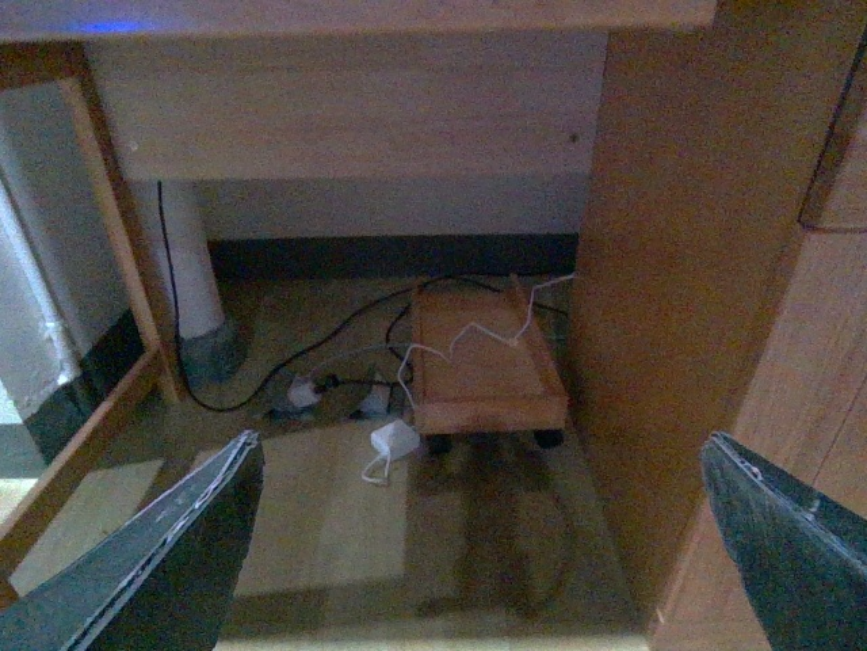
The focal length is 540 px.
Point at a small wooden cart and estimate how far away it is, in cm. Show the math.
Position in the image: (487, 358)
Opposite edges: (409, 361), (551, 354)
Span in the image = √((551 − 409)² + (361 − 354)²) = 142 px
Real span ≈ 26.5 cm
Distance from the camera = focal length × real span ÷ span in the image = 540 × 26.5 ÷ 142 = 100.8 cm
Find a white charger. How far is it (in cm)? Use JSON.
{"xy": [394, 440], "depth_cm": 88.5}
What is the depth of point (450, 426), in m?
0.907
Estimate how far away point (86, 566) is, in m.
0.067
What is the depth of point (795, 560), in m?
0.078
